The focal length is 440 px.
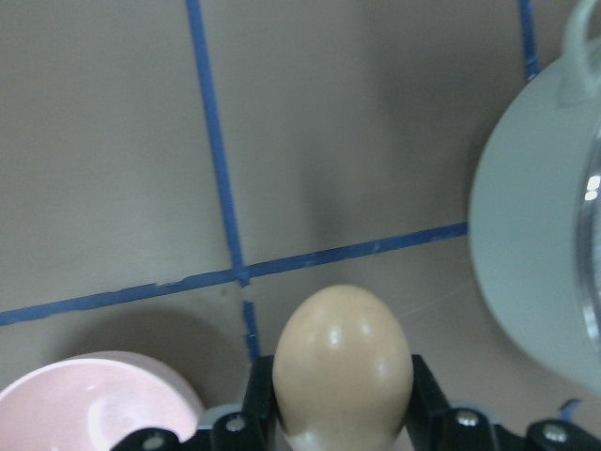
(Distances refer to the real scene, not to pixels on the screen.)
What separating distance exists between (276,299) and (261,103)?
149mm

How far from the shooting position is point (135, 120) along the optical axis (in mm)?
322

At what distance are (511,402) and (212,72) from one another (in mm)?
351

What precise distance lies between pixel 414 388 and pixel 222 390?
23.3 cm

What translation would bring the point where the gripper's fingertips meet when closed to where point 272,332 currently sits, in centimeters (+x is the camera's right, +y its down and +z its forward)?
(-3.6, 2.3, 17.5)

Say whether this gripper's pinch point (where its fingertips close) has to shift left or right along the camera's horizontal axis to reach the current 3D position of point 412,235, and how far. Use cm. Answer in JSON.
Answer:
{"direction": "right", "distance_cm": 7.4}

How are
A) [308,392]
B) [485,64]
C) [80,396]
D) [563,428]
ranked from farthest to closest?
1. [485,64]
2. [80,396]
3. [308,392]
4. [563,428]

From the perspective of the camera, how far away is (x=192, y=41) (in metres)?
0.322

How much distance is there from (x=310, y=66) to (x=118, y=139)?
6.02 inches

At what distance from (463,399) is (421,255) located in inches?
4.85

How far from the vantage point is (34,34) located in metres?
0.314

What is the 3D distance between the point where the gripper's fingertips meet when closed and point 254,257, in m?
0.183

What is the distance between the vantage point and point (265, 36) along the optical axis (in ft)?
1.066

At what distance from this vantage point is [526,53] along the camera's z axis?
0.344 m

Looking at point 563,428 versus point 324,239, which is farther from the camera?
point 324,239

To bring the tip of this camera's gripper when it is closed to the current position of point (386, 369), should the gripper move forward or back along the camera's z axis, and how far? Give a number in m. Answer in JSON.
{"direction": "back", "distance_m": 0.024}

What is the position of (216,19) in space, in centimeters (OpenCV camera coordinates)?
(-6.4, -15.3, 32.1)

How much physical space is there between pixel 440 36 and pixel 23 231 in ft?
1.142

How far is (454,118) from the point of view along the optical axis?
34.0 cm

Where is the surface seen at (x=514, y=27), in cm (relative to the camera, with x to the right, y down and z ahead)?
(16.6, -15.7, 34.2)

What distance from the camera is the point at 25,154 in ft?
1.042

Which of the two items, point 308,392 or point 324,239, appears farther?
point 324,239

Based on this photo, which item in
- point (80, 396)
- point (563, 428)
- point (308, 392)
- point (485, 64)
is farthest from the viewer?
point (485, 64)

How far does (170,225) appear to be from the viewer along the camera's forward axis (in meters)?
0.328

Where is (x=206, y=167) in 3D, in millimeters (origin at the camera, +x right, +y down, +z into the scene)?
(-73, -45, 328)

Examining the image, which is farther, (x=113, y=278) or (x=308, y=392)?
(x=113, y=278)

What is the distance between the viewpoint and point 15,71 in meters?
0.315
